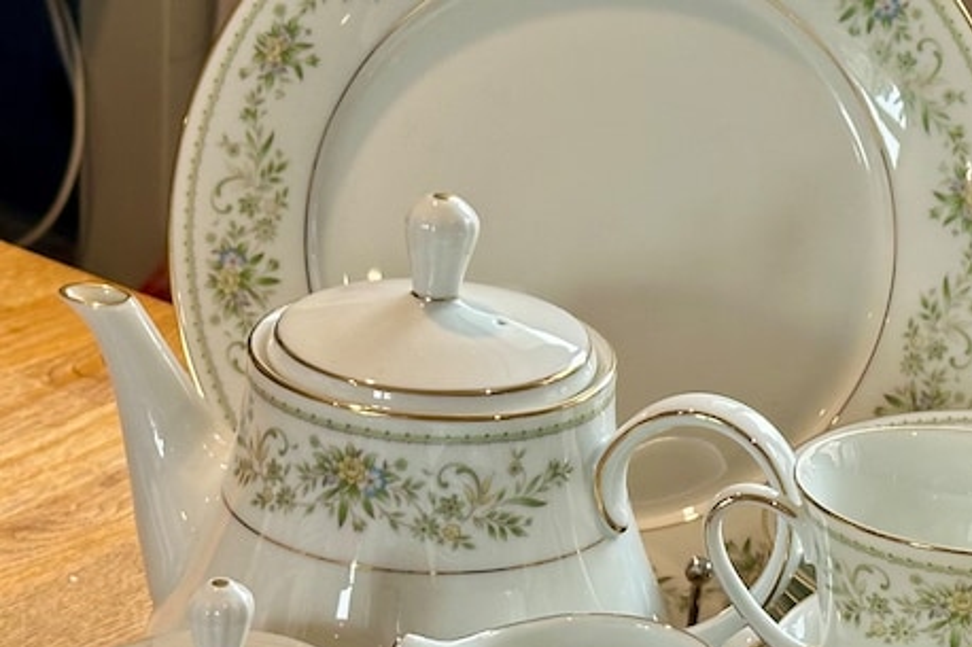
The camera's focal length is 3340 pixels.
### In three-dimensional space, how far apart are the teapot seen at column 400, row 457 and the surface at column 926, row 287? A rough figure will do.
Roughly 9 inches

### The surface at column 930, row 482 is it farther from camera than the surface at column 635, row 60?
Nope

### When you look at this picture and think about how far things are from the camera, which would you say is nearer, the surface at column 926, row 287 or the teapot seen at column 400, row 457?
The teapot seen at column 400, row 457

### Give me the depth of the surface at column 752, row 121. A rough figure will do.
Roughly 42 inches

